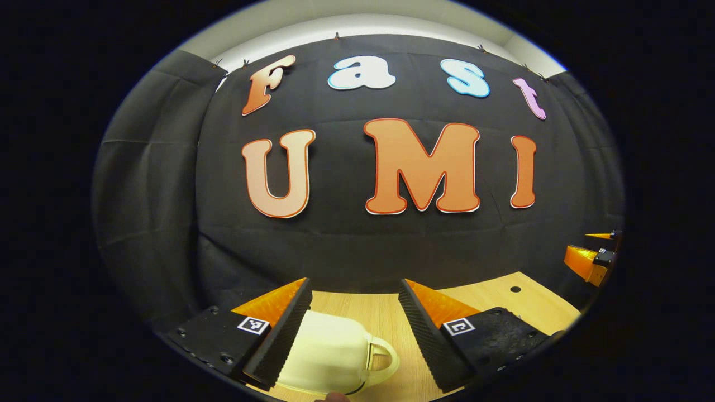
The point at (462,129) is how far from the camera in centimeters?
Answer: 46.2
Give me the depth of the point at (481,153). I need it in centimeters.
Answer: 46.6
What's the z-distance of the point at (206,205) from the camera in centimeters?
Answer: 61.4
